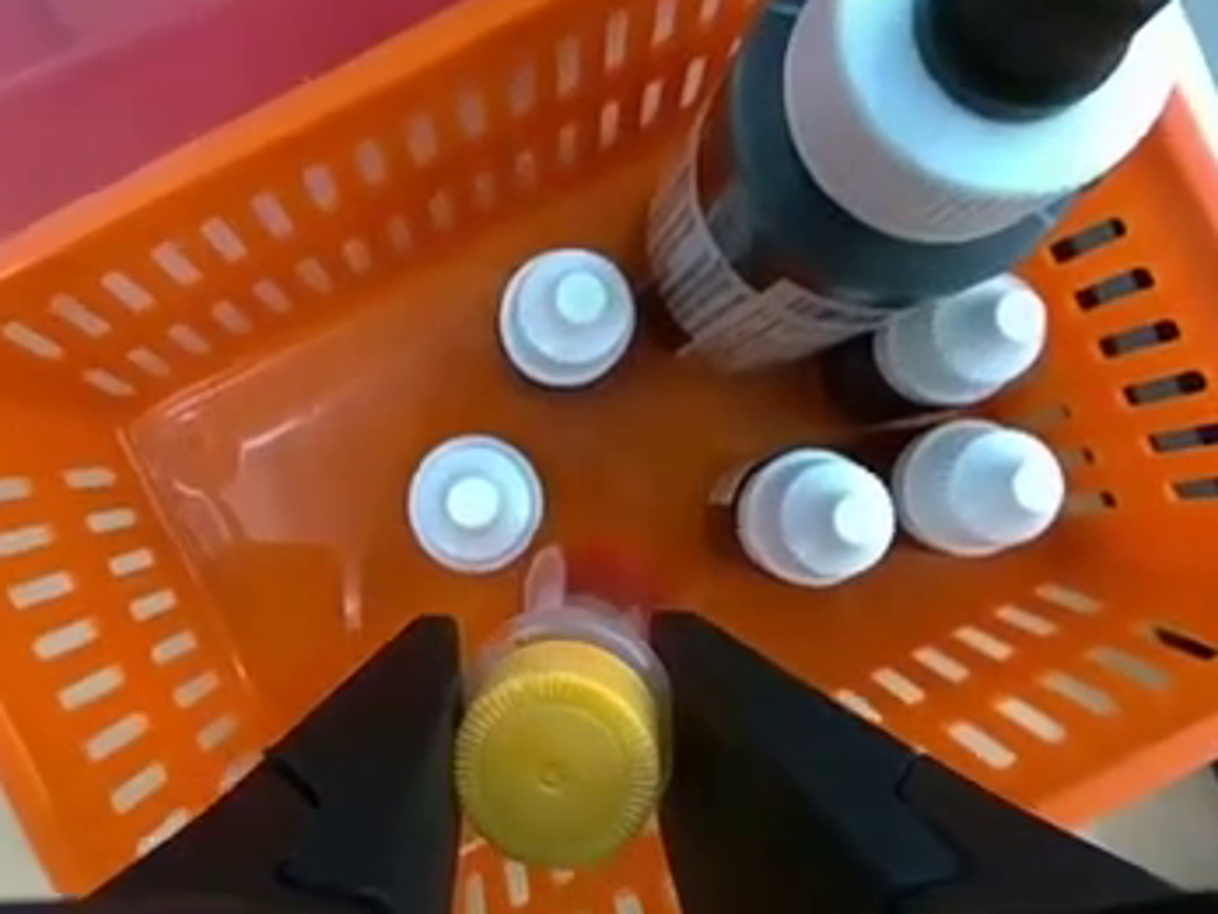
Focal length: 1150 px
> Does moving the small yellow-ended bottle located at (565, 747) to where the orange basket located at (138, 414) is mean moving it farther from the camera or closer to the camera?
farther
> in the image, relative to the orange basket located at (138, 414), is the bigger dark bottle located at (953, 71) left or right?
right
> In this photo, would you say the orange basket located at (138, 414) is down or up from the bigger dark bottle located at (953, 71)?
down
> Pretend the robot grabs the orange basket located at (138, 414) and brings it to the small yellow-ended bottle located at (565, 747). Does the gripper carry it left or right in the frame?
right
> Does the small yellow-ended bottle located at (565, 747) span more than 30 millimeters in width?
no
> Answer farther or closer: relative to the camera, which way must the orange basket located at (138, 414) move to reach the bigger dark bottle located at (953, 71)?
closer
